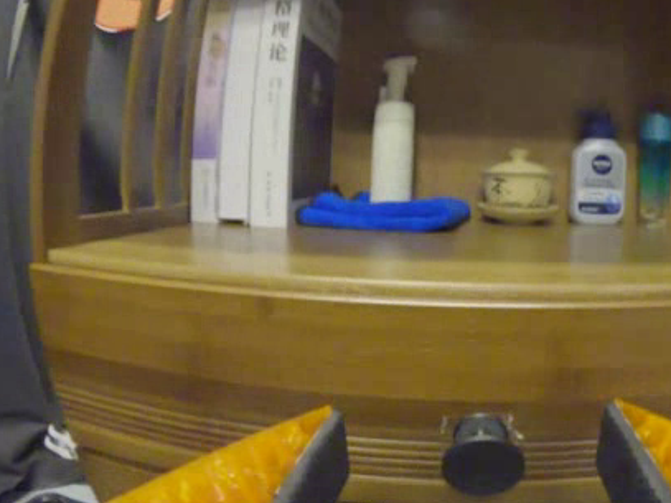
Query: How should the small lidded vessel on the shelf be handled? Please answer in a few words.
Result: Gently, keeping the lid in place.
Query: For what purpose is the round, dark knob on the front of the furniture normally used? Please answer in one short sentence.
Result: It is normally gripped to pull a drawer open or push it closed.
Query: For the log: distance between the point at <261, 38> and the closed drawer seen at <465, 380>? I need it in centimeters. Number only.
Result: 36.7
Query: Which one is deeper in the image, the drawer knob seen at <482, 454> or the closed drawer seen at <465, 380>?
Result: closed drawer
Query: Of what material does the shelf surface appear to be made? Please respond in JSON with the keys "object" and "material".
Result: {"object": "shelf surface", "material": "wood"}
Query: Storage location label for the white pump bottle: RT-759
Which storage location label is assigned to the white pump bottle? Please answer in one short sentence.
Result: The white pump bottle is assigned to storage location RT-759.
